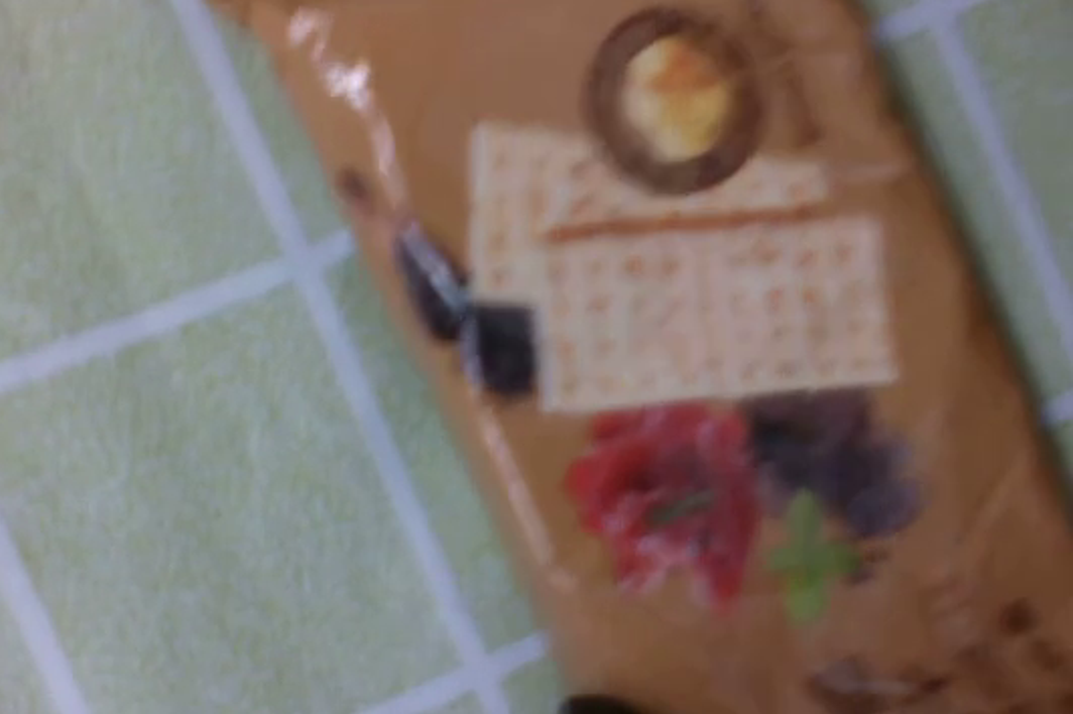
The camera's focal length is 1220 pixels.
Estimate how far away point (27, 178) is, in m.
0.127
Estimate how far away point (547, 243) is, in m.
0.117
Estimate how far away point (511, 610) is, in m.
0.132
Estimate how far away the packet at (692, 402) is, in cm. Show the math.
Actual size ≈ 5.6 cm
Opposite edges: (490, 507), (967, 262)
Size in pixels = sqrt((967 - 490)^2 + (507 - 262)^2) = 536 px
Depth = focal length * actual size / size in pixels = 1220 * 5.6 / 536 = 12.7 cm
